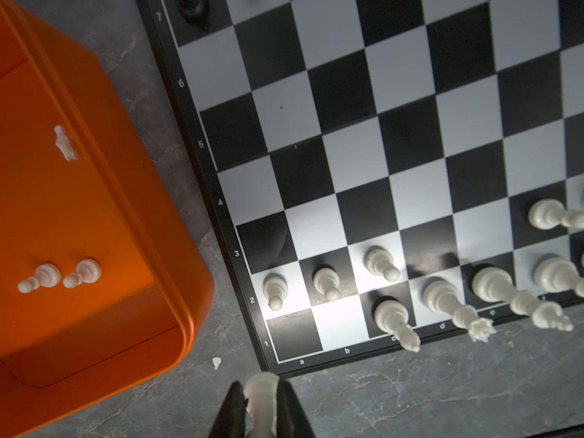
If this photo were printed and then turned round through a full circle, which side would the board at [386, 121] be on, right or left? right
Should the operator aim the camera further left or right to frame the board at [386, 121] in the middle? right
